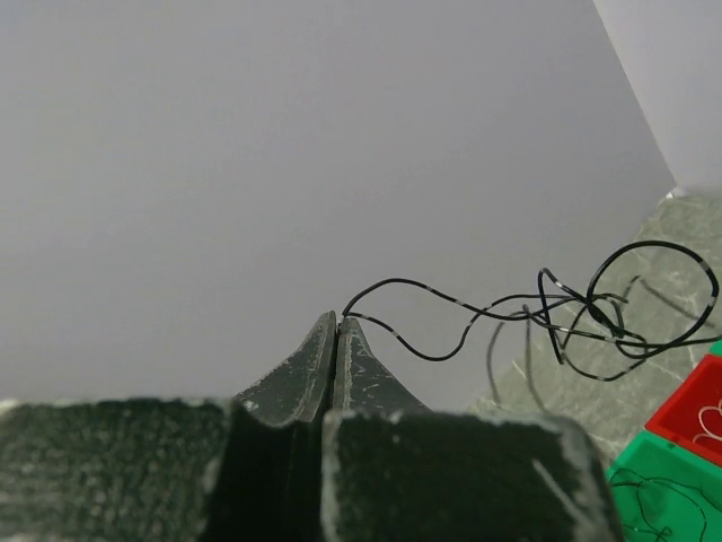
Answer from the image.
How far away from the viewer does the spot at pixel (49,382) sit?
a) 37.1cm b) 57.9cm c) 90.3cm
b
Which is at a greater distance from the camera, the spot at pixel (38,107) or the spot at pixel (574,93)?
a) the spot at pixel (574,93) b) the spot at pixel (38,107)
a
What's the camera depth reading for the spot at pixel (370,28)?
a) 497.7cm b) 128.4cm c) 65.2cm d) 252.8cm
c
